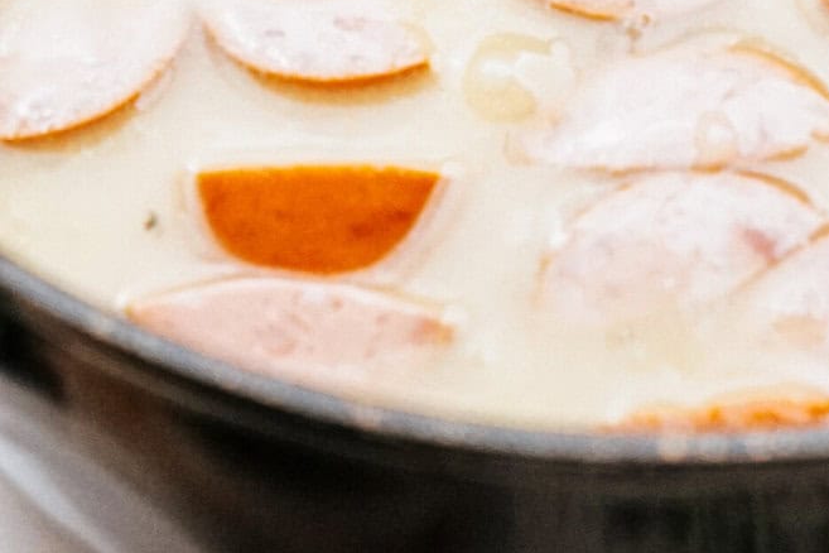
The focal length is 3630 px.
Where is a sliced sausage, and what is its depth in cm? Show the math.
Location: (293, 326)
Edge pixels: (128, 311), (451, 340)
Size in the image = √((451 - 128)² + (340 - 311)²) = 324 px
Actual size ≈ 4.4 cm
Depth = focal length · actual size / size in the image = 3630 · 4.4 / 324 = 49.3 cm
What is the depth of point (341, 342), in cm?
49.2
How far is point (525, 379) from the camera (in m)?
0.493
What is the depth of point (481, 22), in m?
0.531
